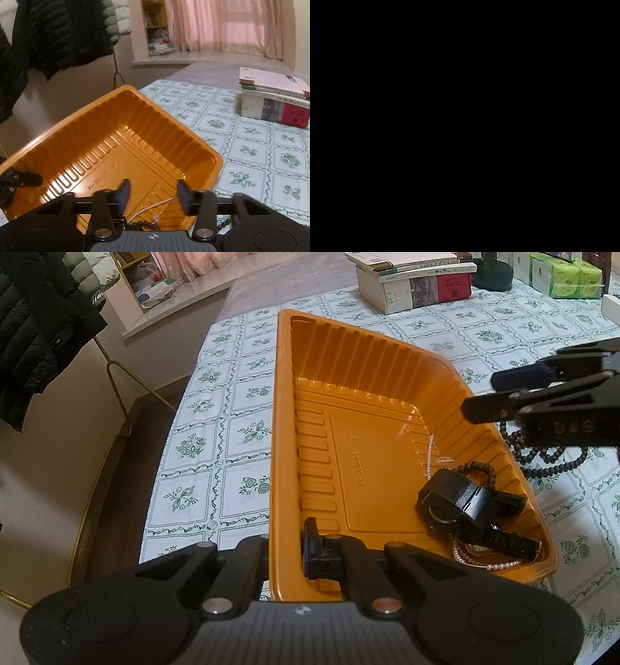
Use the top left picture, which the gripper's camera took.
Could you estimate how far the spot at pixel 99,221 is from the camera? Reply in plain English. 5.9 cm from the camera.
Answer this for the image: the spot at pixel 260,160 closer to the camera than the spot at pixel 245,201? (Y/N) N
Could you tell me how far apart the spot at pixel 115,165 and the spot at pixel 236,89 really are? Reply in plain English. Around 58.1 cm.
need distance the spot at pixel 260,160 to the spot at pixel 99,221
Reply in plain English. roughly 32.9 cm
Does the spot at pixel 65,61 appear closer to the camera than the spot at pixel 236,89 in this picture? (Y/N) N
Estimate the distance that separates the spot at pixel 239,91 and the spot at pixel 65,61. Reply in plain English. About 80.5 cm.
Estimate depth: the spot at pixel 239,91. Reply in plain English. I'd say 60.3 cm.
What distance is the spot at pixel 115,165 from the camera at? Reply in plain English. Somewhere near 25.7 cm.
